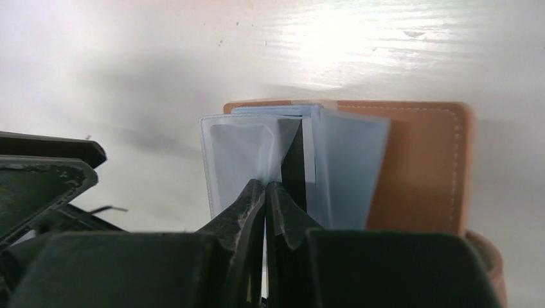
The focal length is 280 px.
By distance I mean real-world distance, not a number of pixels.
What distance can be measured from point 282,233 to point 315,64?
120mm

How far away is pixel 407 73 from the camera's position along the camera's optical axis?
144 millimetres

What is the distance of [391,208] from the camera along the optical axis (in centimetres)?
15.4

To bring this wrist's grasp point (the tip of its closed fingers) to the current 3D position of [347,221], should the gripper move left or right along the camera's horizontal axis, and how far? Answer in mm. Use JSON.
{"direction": "right", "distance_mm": 45}

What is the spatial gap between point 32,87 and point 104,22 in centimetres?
16.9

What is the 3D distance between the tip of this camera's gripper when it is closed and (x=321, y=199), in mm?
31

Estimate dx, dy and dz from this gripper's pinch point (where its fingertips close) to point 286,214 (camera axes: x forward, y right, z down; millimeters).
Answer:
(-56, 8, 3)

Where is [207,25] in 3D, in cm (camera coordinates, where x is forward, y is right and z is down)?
(19.6, -4.5, -9.0)

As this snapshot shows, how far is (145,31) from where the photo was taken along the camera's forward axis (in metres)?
0.23

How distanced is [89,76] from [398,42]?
28.0 centimetres

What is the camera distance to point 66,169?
0.428ft

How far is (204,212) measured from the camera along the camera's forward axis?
0.782 feet

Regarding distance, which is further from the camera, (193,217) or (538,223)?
(193,217)

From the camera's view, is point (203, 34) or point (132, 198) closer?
point (203, 34)

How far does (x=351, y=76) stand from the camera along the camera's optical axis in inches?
6.23

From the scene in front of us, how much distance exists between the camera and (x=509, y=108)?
0.13m

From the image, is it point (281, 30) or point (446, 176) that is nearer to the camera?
point (446, 176)

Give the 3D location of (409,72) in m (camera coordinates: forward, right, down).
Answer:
(0.144, 0.073, -0.042)

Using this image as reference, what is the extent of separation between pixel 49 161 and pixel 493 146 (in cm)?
21.1

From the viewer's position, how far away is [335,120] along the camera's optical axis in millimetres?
140

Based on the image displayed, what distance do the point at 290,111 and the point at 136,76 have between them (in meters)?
0.17

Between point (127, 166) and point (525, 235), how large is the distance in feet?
1.00

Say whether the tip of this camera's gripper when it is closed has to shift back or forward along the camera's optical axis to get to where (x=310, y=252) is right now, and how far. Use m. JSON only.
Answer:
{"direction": "back", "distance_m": 0.111}

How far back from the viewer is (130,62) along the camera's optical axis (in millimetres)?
242

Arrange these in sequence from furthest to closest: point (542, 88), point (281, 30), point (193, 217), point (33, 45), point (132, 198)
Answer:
point (33, 45), point (132, 198), point (193, 217), point (281, 30), point (542, 88)

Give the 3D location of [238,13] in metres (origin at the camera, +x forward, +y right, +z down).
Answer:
(0.183, -0.021, -0.092)

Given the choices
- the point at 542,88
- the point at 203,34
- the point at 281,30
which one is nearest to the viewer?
the point at 542,88
